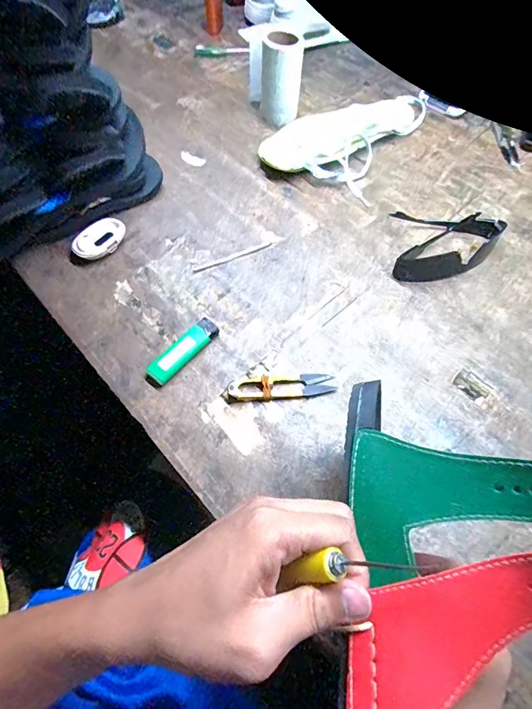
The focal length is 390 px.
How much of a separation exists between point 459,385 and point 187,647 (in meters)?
0.32

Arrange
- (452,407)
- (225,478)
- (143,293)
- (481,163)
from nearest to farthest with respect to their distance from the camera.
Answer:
(225,478) → (452,407) → (143,293) → (481,163)

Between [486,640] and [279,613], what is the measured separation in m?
0.10

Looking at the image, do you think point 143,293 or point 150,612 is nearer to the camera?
point 150,612

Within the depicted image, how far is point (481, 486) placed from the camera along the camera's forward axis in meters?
0.20

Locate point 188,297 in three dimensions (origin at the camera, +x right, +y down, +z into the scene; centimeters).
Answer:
(-8.4, -6.2, 43.0)

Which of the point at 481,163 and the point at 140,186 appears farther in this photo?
the point at 481,163

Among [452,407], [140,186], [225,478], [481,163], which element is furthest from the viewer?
[481,163]

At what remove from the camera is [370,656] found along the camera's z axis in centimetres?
21.3

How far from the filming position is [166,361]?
0.38 meters

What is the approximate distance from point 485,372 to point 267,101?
0.46m

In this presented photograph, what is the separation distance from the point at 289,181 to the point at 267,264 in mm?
147

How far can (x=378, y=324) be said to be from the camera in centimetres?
41.6

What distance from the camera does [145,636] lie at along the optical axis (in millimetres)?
196

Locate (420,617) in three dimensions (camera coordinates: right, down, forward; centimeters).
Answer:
(8.3, 14.0, 21.1)

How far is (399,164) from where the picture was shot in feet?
1.78

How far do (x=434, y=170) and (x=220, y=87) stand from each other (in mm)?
358

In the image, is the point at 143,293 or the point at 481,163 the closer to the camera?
the point at 143,293

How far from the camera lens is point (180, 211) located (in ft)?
1.61

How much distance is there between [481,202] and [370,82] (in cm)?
29.8

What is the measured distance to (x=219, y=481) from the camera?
33.5 cm

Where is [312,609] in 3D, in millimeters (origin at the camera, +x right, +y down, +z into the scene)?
(23, 125, 193)

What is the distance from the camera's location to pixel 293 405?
1.214ft
